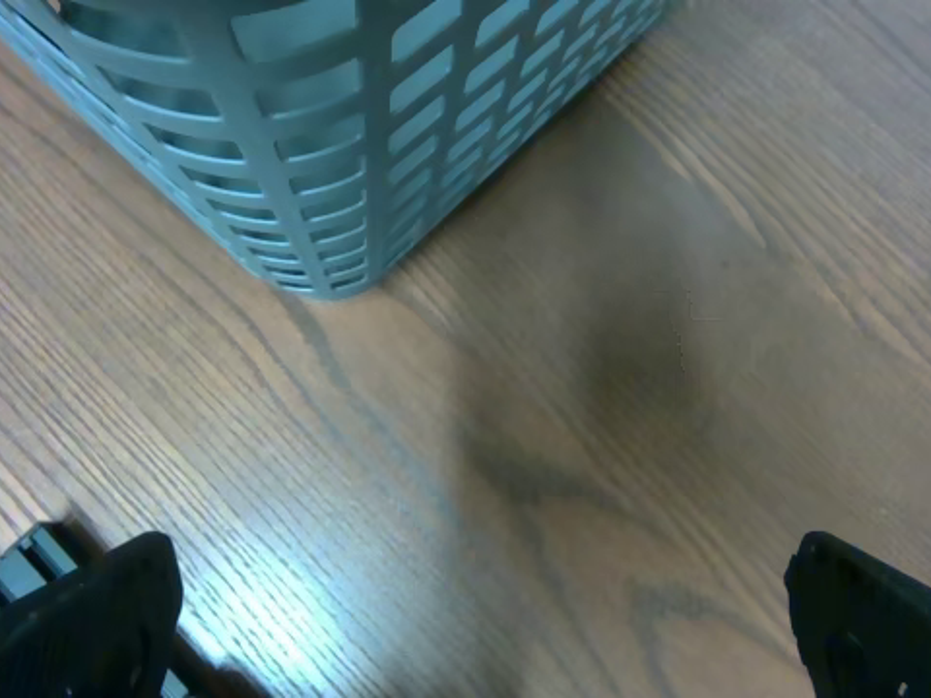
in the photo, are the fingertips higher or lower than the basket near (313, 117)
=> The fingertips are lower in the photo.
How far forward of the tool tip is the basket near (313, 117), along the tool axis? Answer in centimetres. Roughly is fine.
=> 10 centimetres from the fingertips.
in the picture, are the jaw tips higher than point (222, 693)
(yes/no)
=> Yes.
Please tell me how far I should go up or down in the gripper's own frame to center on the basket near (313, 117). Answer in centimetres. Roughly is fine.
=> Shift 6 centimetres up.
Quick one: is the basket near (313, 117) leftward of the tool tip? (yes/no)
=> Yes
